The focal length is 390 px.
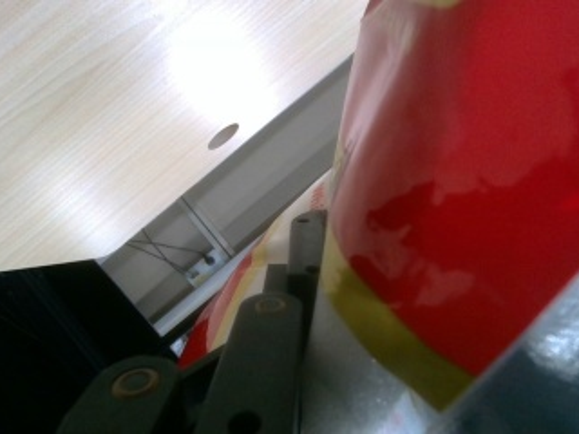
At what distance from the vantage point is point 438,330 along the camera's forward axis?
0.06m

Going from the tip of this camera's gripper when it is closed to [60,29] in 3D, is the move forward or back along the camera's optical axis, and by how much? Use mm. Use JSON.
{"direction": "forward", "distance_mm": 107}

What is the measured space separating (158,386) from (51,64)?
0.803 feet

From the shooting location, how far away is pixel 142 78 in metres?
0.31

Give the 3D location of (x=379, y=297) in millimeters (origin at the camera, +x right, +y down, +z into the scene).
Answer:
(16, 14, 68)

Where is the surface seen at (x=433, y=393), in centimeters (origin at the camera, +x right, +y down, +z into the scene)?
(2.3, 2.9, 6.2)

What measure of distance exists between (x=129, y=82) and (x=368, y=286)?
0.29 m

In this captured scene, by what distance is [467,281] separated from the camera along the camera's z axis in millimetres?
58

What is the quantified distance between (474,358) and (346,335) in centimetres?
2.2

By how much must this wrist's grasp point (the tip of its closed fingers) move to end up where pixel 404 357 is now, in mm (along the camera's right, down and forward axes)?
(5, 17, -47)

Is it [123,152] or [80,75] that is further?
[123,152]

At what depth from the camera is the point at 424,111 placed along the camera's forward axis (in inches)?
2.47

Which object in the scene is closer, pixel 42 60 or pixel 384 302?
pixel 384 302

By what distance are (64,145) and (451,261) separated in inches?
13.26

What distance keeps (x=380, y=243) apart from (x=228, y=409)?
0.04m

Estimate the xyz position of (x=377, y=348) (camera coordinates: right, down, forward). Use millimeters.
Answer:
(15, 23, 68)

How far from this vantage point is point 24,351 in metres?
0.65

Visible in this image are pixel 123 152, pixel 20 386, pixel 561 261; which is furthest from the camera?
pixel 20 386

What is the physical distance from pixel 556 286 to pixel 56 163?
36.9 centimetres

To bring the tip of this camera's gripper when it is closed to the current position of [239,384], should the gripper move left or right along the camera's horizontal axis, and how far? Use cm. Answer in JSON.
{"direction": "left", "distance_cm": 2.2}

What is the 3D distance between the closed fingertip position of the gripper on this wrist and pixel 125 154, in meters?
0.34

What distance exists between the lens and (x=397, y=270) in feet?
0.22

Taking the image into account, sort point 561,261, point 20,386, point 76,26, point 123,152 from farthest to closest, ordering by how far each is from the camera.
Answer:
1. point 20,386
2. point 123,152
3. point 76,26
4. point 561,261

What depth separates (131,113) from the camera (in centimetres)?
33.9

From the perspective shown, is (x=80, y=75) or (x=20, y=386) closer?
(x=80, y=75)

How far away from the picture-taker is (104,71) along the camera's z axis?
27.4 centimetres

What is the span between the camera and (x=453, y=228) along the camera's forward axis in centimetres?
5.9
